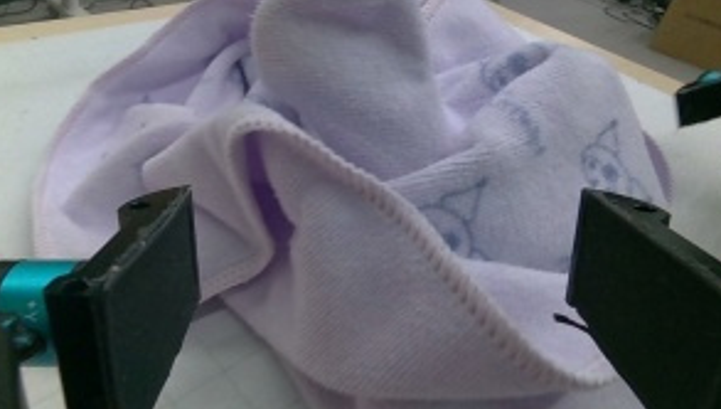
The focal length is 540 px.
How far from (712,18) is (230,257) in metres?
2.79

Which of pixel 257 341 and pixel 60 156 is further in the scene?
pixel 60 156

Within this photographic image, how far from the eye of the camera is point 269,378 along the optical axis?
182mm

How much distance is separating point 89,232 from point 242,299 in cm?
6.8

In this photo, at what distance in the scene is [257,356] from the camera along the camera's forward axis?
0.19m

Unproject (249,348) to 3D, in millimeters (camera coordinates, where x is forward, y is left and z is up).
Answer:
(189, 40, -51)

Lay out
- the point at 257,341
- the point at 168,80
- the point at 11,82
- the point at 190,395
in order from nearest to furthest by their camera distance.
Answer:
the point at 190,395 → the point at 257,341 → the point at 168,80 → the point at 11,82

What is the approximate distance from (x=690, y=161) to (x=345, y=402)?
303mm

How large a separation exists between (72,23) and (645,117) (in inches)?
16.97

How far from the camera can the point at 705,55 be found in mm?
2419

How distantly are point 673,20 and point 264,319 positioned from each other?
9.232 feet

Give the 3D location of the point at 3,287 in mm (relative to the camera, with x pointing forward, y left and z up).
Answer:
(74, 51, -12)

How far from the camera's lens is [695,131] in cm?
40.0

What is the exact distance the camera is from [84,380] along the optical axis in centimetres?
6.6

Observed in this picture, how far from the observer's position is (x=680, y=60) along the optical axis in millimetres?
2487

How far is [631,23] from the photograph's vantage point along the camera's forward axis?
111.24 inches

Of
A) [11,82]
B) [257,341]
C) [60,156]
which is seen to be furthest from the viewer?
[11,82]

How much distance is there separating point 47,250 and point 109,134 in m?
0.07

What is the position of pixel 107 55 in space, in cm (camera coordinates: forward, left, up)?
(33.9, 16.7, 9.8)

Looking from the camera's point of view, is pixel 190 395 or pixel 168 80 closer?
pixel 190 395

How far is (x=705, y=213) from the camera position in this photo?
1.027 feet

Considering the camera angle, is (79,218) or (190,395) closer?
(190,395)

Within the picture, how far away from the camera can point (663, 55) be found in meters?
2.51
